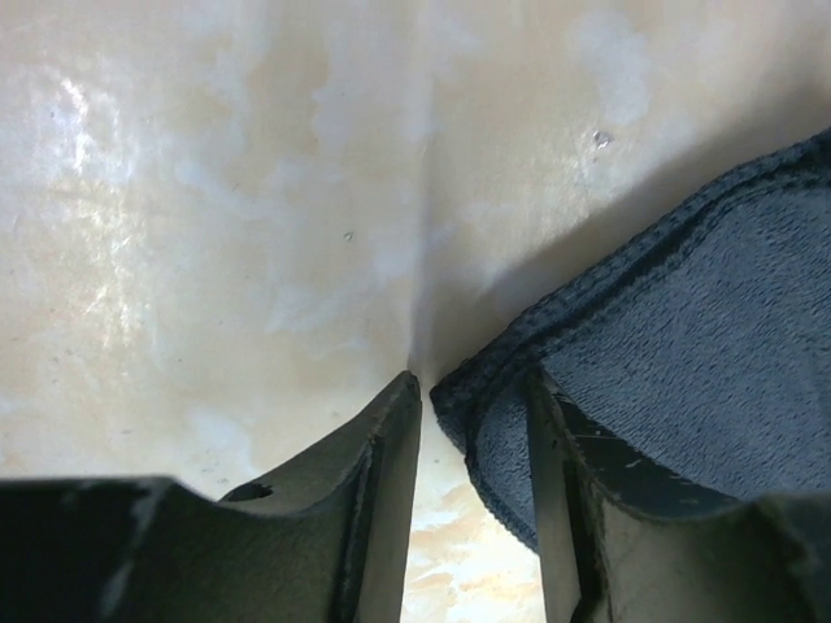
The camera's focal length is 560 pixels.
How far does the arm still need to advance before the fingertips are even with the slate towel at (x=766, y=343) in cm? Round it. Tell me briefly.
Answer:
About 1 centimeter.
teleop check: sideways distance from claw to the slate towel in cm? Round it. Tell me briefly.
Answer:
Just about 8 centimeters to the right.
